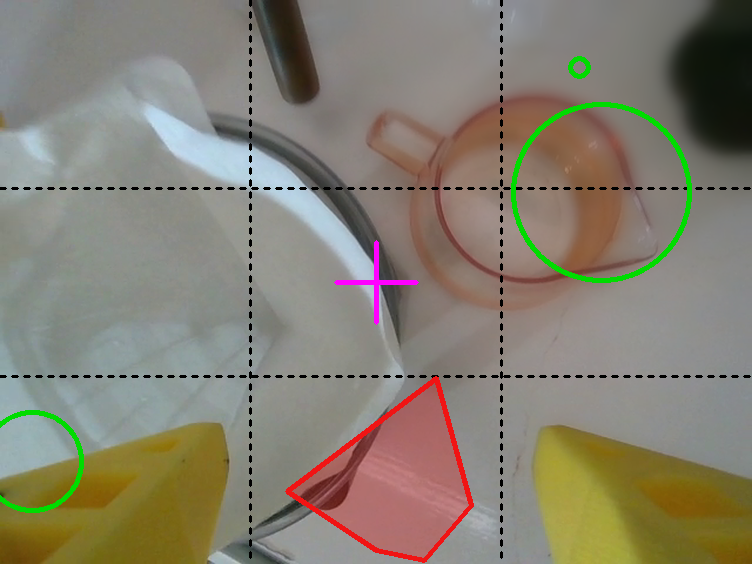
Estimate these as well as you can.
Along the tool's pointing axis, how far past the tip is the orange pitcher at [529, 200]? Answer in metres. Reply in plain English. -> Something like 0.188 metres.
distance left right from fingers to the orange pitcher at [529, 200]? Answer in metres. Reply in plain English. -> Looks like 0.086 metres to the right.
